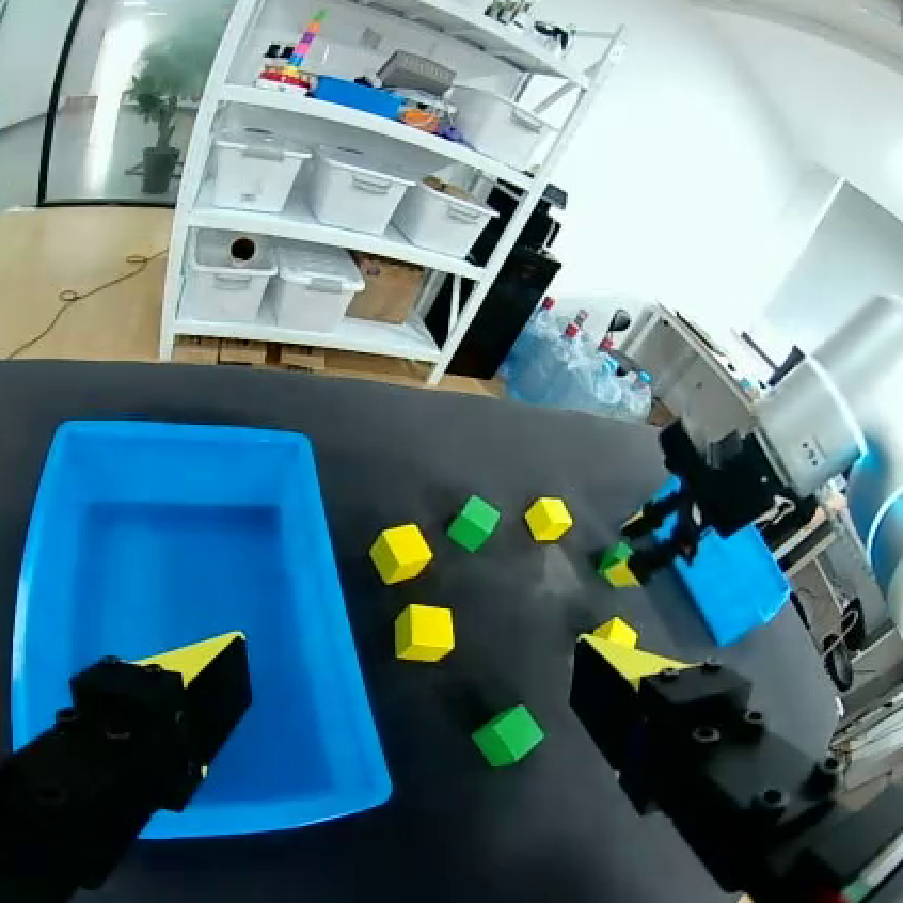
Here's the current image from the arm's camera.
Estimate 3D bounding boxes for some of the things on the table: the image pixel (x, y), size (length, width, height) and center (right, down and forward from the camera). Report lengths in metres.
yellow cube: [423, 632], [0.034, 0.031, 0.028], [-0.019, 0.125, 0.284] m
yellow cube: [400, 553], [0.035, 0.033, 0.028], [-0.039, 0.078, 0.321] m

